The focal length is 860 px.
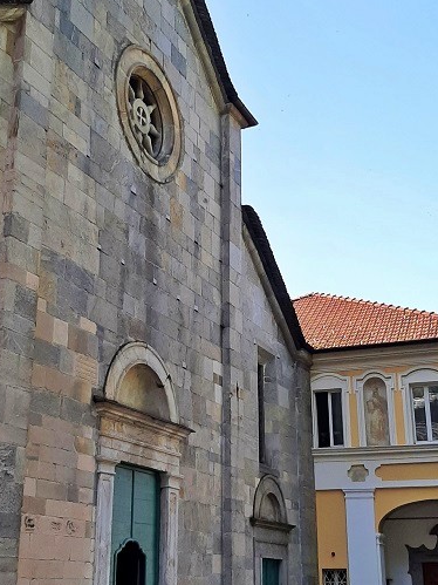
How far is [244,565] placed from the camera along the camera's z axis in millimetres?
14311

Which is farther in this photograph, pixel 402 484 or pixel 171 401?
pixel 402 484

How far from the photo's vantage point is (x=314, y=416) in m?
19.9

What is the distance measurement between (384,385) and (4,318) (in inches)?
486

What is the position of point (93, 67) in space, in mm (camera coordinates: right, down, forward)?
(-1727, -3084, 11835)

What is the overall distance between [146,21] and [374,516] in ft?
37.6

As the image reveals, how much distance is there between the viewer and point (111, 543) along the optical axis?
1104 centimetres

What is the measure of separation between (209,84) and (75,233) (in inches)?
245

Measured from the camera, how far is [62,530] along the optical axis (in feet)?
32.3

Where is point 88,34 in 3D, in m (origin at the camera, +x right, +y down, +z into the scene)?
(-1.79, -3.53, 11.81)

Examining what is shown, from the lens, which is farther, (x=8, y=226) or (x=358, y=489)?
(x=358, y=489)

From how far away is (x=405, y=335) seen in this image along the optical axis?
65.2 ft

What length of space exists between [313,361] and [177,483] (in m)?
8.12

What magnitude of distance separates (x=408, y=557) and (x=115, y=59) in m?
14.3

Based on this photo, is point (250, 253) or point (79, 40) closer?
point (79, 40)

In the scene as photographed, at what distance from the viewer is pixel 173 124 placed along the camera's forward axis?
46.6ft

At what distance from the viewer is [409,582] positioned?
20690 millimetres

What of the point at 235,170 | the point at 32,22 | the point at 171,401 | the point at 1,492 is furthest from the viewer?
the point at 235,170

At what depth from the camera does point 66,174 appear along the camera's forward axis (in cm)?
1087

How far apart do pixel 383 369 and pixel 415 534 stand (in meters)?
4.43

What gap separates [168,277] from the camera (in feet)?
43.5

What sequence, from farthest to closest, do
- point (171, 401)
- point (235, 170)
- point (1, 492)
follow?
point (235, 170) > point (171, 401) > point (1, 492)

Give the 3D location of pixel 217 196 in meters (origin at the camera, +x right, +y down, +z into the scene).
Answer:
(-0.03, -1.75, 15.72)
